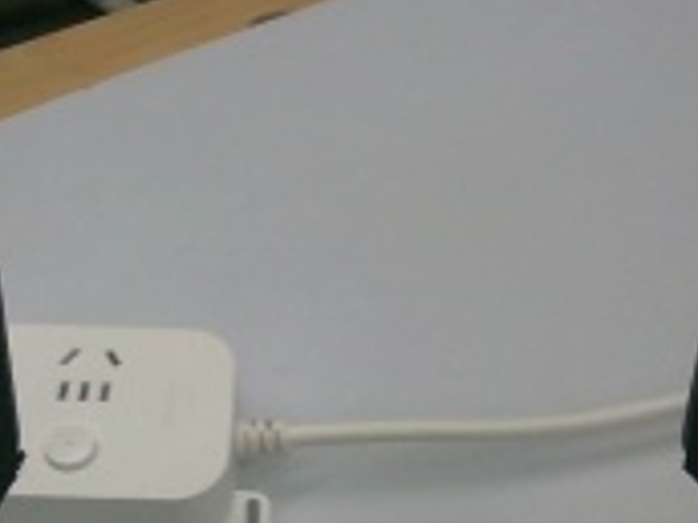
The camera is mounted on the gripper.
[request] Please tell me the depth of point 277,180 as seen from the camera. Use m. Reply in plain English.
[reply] The range from the camera to point 277,180 is 0.407 m.
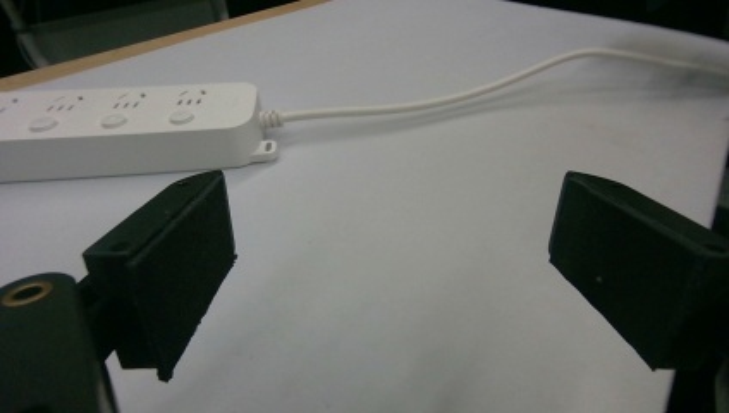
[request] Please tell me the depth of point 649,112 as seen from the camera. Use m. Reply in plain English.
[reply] The range from the camera to point 649,112 is 0.315 m.
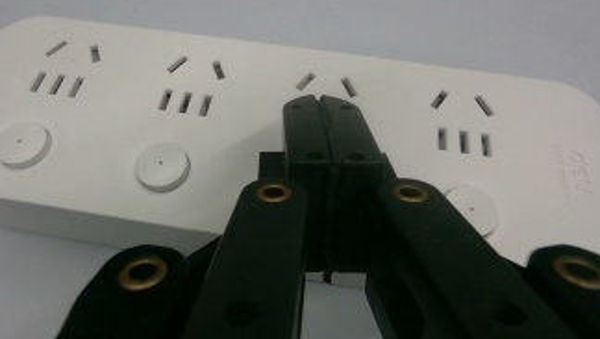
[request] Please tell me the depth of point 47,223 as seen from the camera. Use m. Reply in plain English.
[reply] The range from the camera to point 47,223 is 0.119 m.
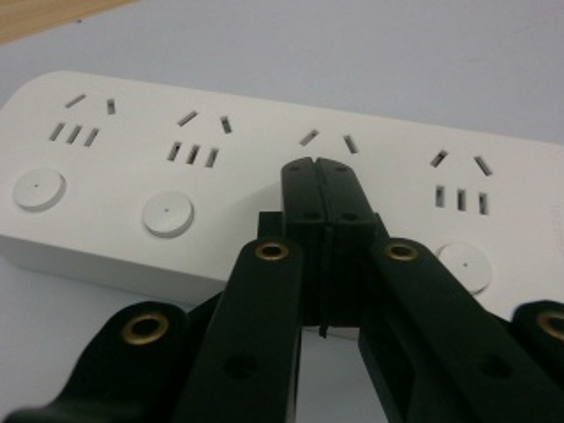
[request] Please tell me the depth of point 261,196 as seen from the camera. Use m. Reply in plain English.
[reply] The range from the camera to point 261,196 is 0.115 m.
